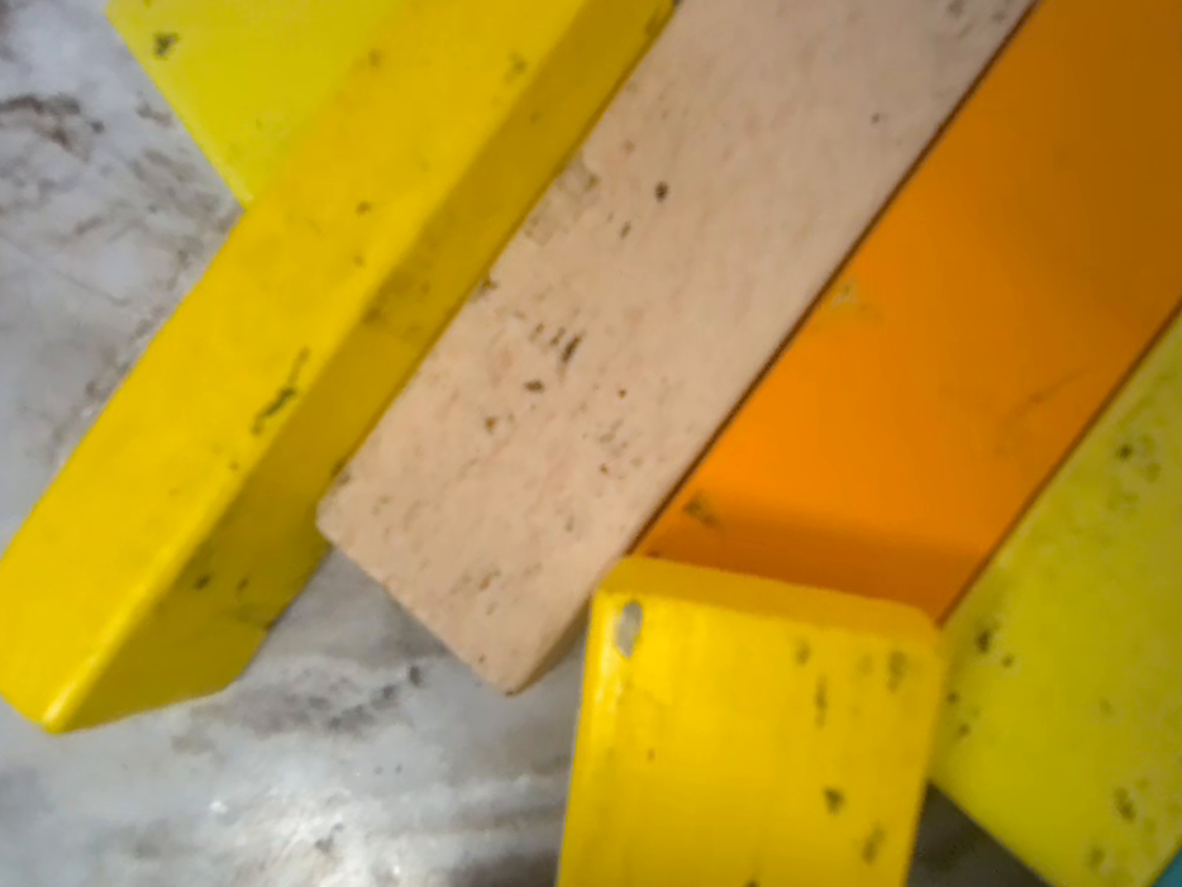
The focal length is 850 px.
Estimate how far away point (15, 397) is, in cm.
11.1
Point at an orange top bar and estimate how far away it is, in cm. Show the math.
Position in the image: (1181, 62)
Opposite edges: (892, 201), (1124, 375)
Span in the image = √((1124 − 892)² + (375 − 201)²) = 290 px
True span ≈ 2.8 cm
Depth = focal length × true span / span in the image = 850 × 2.8 / 290 = 8.2 cm
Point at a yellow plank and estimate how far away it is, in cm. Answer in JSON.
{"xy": [244, 19], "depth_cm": 9.2}
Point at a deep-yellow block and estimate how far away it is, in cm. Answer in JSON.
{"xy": [152, 568], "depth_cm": 7.7}
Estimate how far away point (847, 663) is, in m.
0.069
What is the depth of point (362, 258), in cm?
7.5
